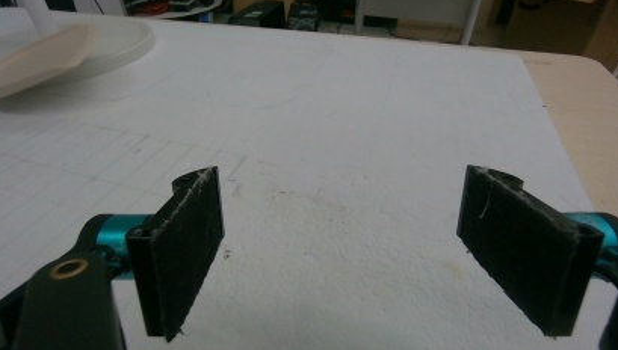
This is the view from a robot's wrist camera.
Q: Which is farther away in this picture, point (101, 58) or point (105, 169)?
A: point (101, 58)
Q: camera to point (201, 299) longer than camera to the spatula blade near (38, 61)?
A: no
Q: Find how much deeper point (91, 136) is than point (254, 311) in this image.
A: 3.9 inches
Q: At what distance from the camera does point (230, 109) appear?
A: 10.3 inches
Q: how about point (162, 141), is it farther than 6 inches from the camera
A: yes
